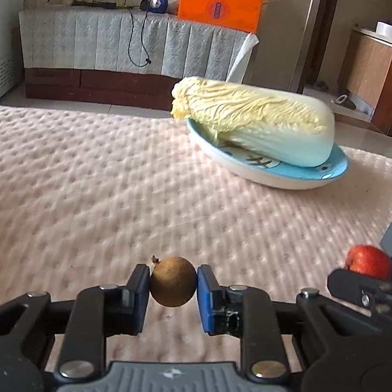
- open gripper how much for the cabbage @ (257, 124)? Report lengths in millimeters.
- 78 mm
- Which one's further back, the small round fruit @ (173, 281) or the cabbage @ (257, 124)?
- the cabbage
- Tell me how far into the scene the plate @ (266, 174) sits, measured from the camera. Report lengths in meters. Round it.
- 0.31 m
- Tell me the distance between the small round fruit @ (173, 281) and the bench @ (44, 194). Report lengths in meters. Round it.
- 0.19 m
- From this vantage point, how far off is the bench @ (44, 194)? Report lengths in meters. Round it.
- 0.27 m
